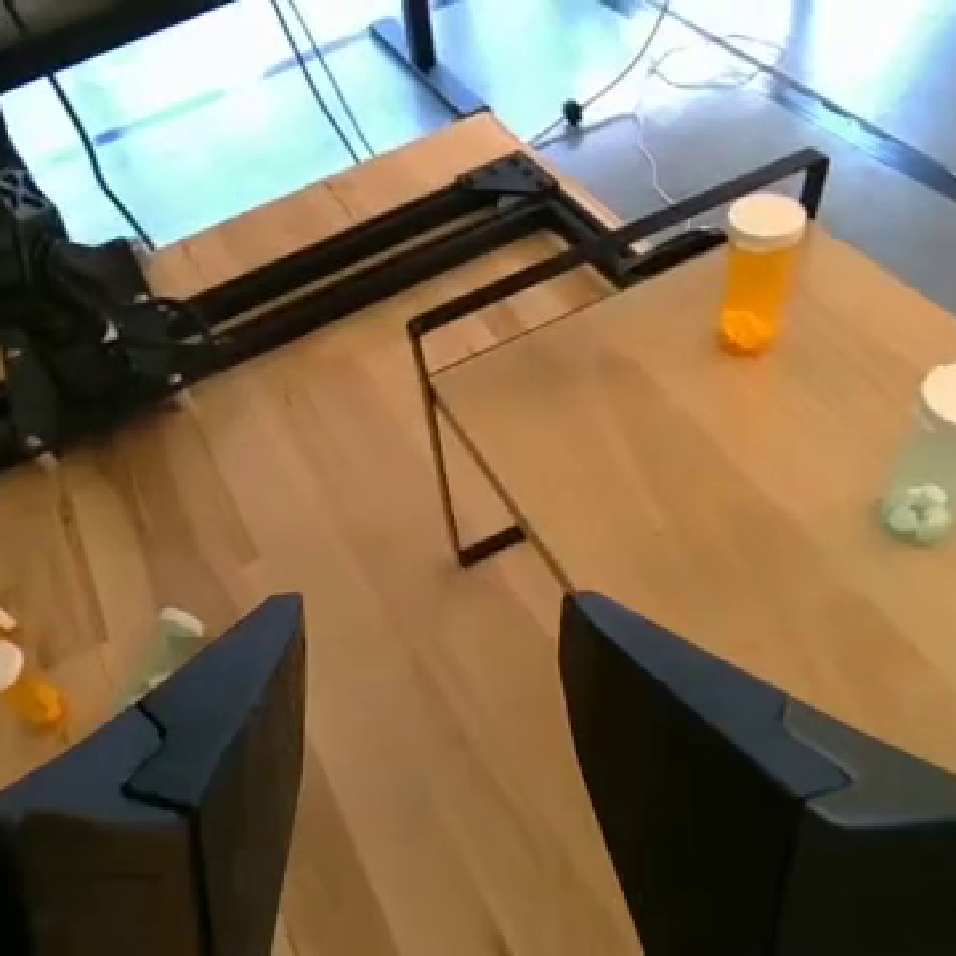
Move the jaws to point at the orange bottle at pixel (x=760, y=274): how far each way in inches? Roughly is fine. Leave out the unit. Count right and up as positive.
+5, +1

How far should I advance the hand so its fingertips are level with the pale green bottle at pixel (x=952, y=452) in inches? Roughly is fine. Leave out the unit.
6

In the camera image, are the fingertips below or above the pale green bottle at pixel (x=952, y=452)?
below

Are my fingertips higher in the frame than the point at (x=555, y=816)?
yes

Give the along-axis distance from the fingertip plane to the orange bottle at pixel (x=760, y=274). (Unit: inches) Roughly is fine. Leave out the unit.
9

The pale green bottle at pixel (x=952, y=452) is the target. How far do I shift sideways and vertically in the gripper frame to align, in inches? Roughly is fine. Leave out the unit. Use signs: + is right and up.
+6, -1

